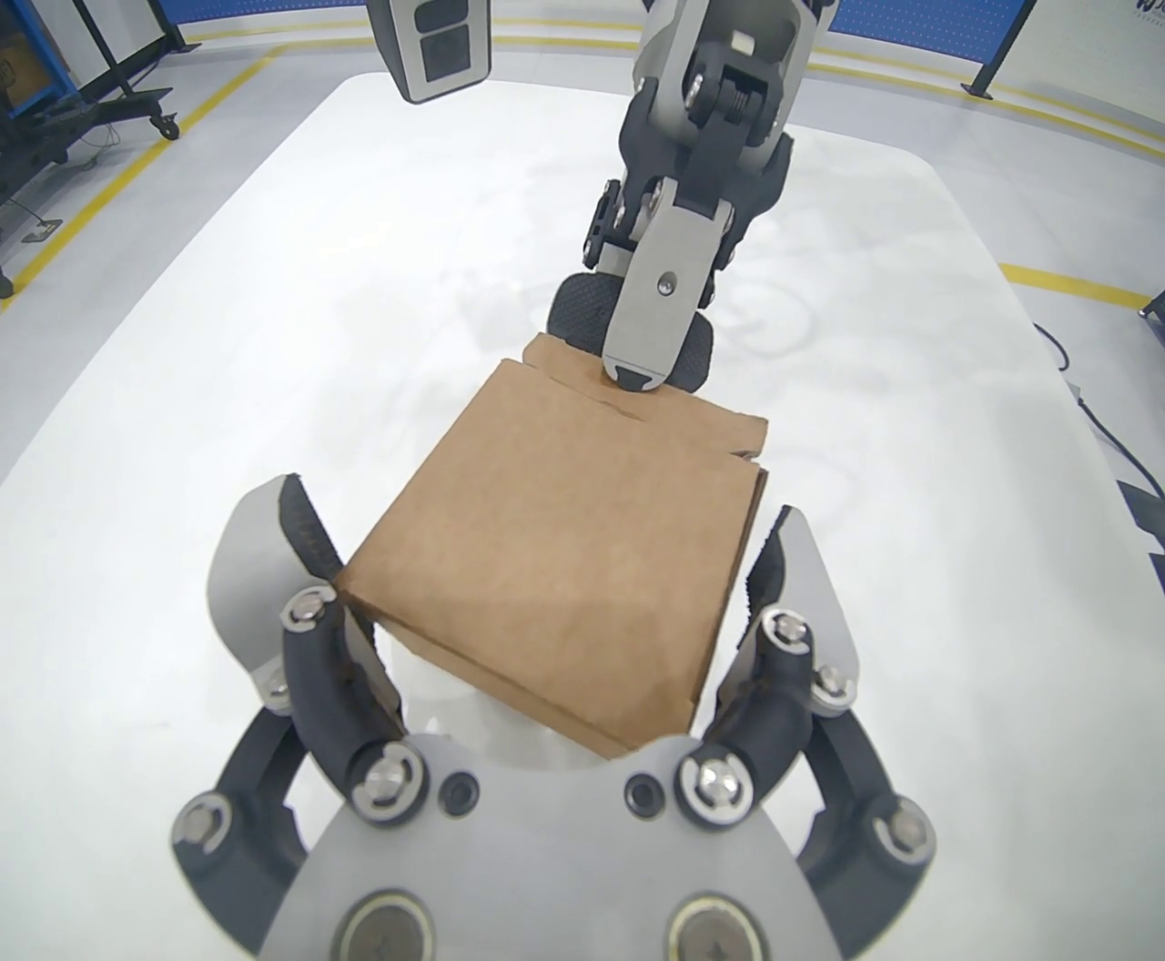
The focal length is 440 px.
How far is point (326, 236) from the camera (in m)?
0.29
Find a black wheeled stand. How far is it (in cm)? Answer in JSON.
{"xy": [127, 98], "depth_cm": 154.6}
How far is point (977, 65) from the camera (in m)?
1.92
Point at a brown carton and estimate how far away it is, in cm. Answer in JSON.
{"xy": [565, 511], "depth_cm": 10.7}
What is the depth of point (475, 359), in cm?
23.9
